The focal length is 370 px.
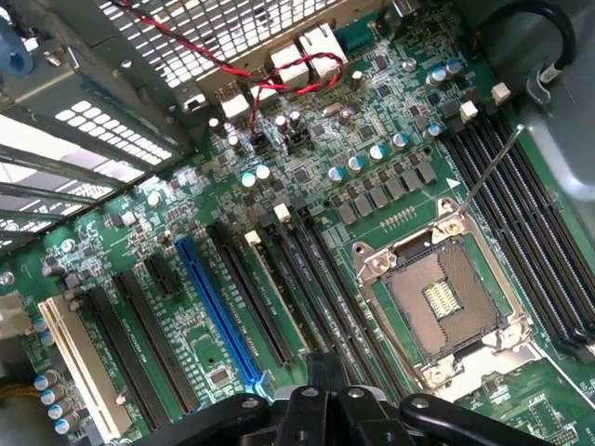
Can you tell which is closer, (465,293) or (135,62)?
(135,62)

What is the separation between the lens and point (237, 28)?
160mm

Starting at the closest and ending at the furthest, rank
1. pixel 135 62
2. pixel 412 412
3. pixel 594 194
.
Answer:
pixel 412 412, pixel 135 62, pixel 594 194

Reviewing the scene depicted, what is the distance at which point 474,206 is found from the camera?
21.2 centimetres

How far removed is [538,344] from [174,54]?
9.63 inches

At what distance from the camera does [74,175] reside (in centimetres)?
17.1

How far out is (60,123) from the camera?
12.7 centimetres

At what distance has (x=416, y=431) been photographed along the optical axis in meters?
0.09

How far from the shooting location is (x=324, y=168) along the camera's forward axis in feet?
0.70

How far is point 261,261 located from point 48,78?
0.430 ft

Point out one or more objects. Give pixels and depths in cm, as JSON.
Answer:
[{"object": "CPU socket", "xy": [446, 299], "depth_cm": 21.0}]

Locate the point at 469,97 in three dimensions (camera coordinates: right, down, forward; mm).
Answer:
(99, -75, 208)

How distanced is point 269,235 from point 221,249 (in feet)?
0.09

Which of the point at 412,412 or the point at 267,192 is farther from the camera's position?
the point at 267,192

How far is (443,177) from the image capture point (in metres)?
0.21

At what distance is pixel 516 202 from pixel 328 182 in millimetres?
109

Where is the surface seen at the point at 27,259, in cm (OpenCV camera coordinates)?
(-16.2, 1.9, 21.7)

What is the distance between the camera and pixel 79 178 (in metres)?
0.17
